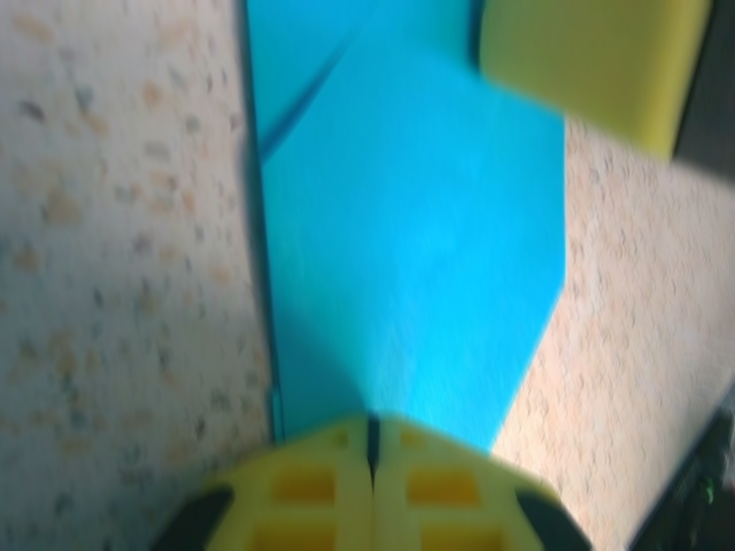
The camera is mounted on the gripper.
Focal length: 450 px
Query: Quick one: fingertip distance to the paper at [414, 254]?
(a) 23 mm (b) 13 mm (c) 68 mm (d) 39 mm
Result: d
